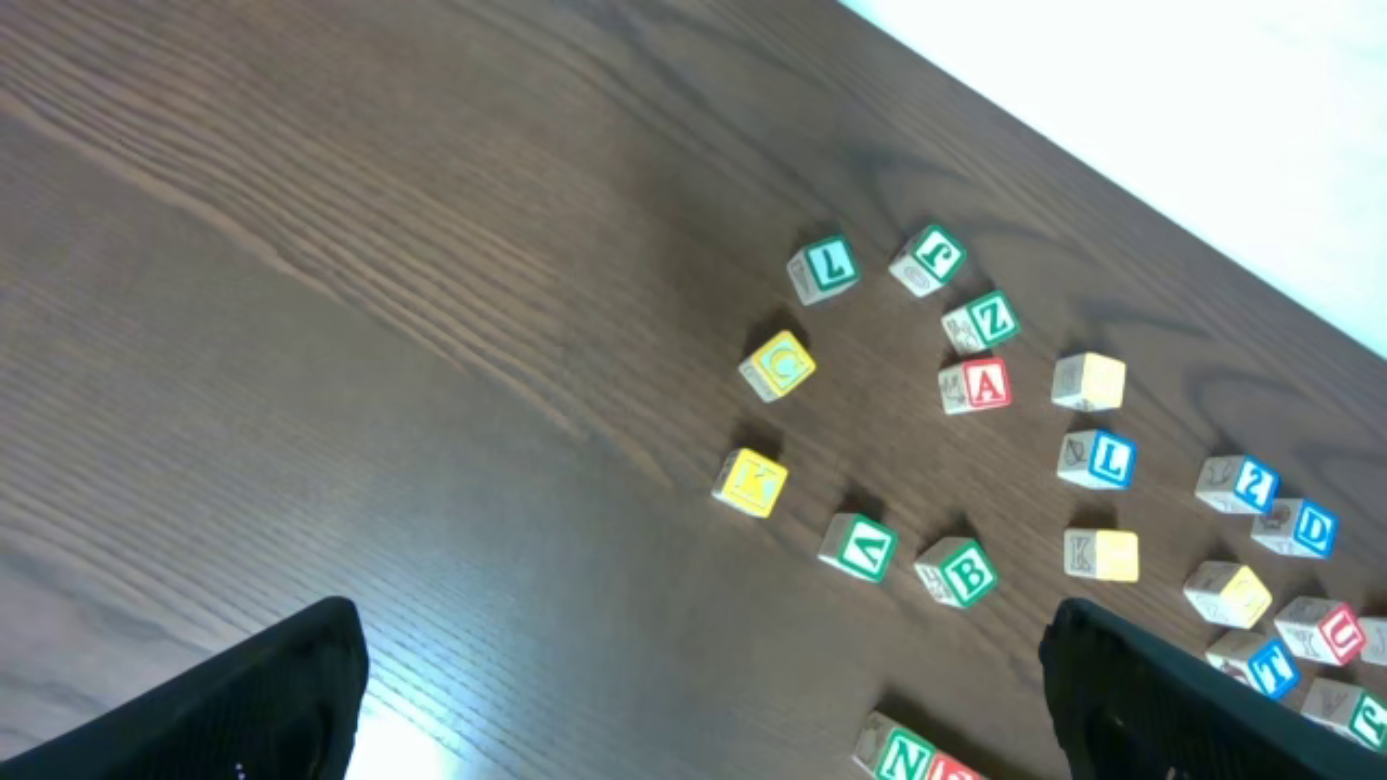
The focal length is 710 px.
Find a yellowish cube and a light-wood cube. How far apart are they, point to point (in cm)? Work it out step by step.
Yellowish cube: at (1099, 551), depth ≈ 43.3 cm
Light-wood cube: at (1225, 592), depth ≈ 44.6 cm
Offset in the image plane ≈ 9.4 cm
Depth offset = 44.6 - 43.3 = 1.3 cm
Straight-line distance = sqrt(offset in the image plane^2 + depth offset^2) = sqrt(9.4^2 + 1.3^2) = 9.5 cm
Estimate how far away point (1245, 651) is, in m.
0.450
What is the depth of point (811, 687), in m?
0.418
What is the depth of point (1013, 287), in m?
0.484
